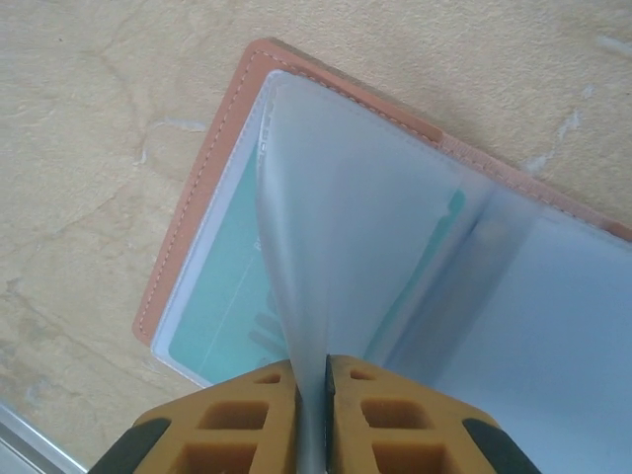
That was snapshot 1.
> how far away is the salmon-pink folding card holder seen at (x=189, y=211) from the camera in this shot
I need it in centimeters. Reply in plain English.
Roughly 12.4 cm from the viewpoint.
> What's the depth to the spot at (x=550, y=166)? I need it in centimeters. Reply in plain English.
It's about 9.5 cm away.
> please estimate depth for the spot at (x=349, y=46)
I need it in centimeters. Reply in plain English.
Its depth is about 10.3 cm.
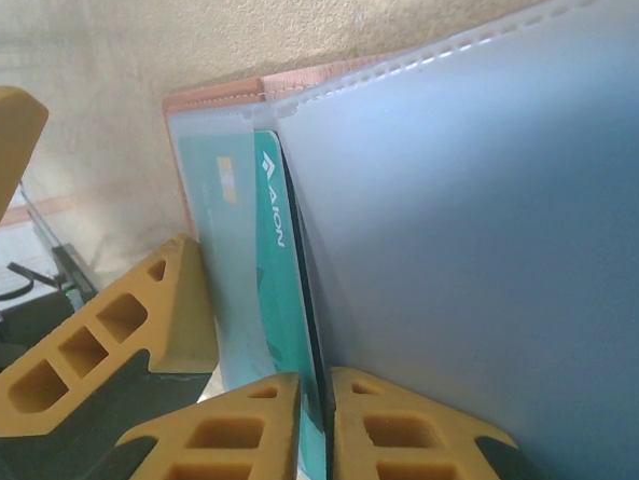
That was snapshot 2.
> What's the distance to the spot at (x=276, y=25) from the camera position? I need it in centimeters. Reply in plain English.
8.3 cm or so.
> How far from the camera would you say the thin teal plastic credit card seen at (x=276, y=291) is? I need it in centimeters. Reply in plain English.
Somewhere near 9.7 cm.
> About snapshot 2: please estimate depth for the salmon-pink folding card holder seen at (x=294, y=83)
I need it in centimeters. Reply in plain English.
The depth is 8.3 cm.
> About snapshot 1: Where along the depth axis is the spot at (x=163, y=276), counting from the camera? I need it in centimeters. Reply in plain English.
Somewhere near 13.1 cm.
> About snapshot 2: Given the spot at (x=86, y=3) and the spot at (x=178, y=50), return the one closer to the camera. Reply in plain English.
Pretty sure it's the spot at (x=178, y=50).
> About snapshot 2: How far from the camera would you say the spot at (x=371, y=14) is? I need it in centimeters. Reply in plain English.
The camera is 6.6 cm from the spot at (x=371, y=14).
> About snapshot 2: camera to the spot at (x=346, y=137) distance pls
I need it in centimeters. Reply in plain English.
7.1 cm or so.
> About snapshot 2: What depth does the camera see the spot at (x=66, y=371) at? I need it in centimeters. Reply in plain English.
The spot at (x=66, y=371) sits about 9.7 cm away.
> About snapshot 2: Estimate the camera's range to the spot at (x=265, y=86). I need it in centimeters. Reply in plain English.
Looks like 9.1 cm.
